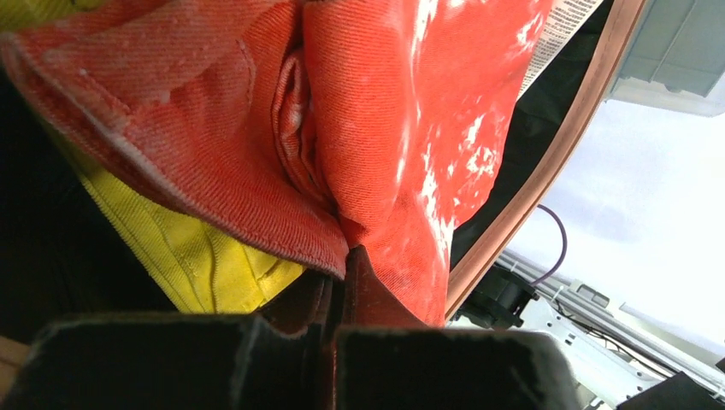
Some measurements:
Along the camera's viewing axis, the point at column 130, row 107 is 2.9 inches out.
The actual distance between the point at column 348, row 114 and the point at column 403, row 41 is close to 1.1 inches.
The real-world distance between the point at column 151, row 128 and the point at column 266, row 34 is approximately 1.6 inches.
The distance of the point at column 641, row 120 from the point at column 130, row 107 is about 26.2 inches.
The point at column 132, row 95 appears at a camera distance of 2.9 inches.
